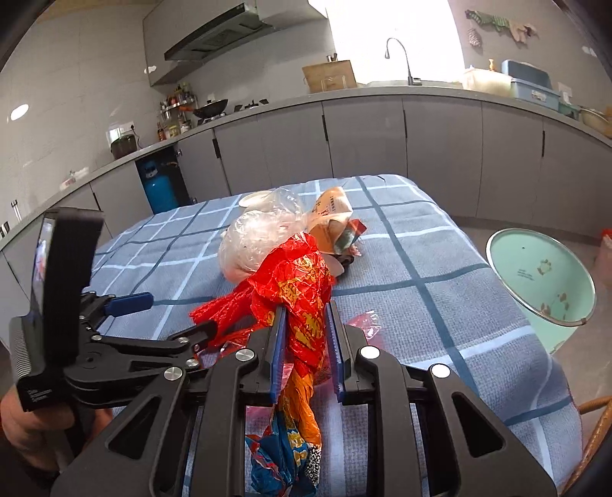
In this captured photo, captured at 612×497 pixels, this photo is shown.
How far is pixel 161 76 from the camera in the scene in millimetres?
1486

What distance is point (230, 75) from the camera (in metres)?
1.634

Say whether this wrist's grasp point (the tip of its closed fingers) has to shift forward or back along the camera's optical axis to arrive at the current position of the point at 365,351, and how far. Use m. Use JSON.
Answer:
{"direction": "back", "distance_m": 0.053}

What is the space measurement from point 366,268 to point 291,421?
0.212 metres

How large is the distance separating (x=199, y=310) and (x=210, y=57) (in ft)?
7.965

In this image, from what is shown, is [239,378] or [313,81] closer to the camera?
[239,378]

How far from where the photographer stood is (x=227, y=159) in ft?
4.973

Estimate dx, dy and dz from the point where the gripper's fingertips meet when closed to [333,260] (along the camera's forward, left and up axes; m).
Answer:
(0.132, -0.032, 0.026)

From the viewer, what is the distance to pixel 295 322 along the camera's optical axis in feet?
0.368

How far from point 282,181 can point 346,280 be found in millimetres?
1288

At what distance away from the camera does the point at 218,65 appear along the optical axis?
1.596m

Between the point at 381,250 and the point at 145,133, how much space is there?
2.429m

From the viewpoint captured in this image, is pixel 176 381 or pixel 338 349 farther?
pixel 338 349

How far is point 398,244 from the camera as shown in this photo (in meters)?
0.306

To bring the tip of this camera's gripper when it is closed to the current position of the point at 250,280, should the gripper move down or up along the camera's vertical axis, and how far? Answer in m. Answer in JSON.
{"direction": "up", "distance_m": 0.020}

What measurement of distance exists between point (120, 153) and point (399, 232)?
78.59 inches

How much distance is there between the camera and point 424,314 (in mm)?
201

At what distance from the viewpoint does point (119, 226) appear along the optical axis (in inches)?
49.70

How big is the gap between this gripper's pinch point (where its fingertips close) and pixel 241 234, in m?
0.103

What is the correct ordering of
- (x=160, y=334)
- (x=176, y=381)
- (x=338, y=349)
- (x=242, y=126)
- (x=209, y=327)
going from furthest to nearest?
(x=242, y=126)
(x=160, y=334)
(x=209, y=327)
(x=338, y=349)
(x=176, y=381)

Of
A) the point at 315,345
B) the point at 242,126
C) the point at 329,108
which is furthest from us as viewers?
the point at 242,126

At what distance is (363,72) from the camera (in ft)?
4.211

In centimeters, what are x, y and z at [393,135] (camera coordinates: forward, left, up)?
(103.0, -45.8, 58.2)

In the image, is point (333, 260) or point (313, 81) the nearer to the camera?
point (333, 260)

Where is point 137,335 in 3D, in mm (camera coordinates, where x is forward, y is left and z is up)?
(234, 213, -109)

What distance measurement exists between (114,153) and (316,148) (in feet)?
5.279

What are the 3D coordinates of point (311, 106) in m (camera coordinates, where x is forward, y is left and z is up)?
(1.103, -0.044, 0.777)
